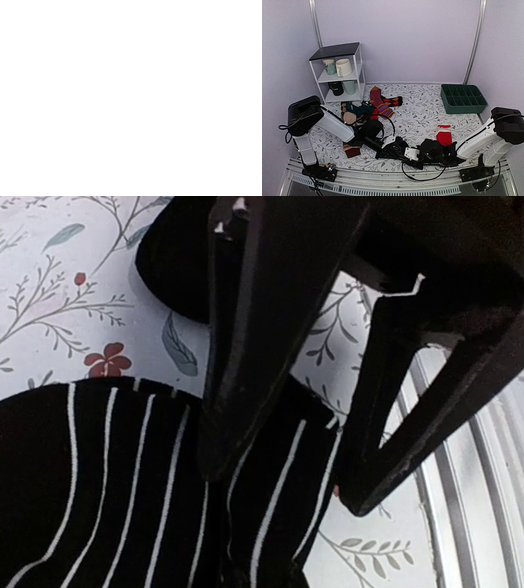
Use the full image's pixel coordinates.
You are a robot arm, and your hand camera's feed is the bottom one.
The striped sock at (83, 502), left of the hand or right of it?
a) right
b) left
b)
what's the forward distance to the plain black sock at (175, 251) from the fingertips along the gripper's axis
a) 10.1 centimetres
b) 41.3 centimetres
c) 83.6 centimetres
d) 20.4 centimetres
a)
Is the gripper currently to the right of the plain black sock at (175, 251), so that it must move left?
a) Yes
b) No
a)
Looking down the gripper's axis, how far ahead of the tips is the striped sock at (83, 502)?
1.0 centimetres
